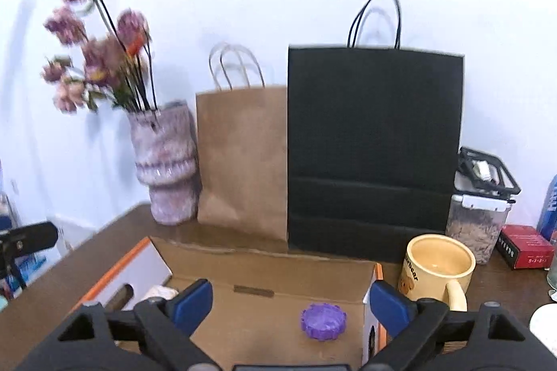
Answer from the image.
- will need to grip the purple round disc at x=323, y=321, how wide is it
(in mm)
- 53 mm
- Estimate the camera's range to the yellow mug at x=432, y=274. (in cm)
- 31.2 cm
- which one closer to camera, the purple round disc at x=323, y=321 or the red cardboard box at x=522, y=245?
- the purple round disc
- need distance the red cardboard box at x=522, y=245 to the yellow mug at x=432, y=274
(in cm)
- 24.9 cm
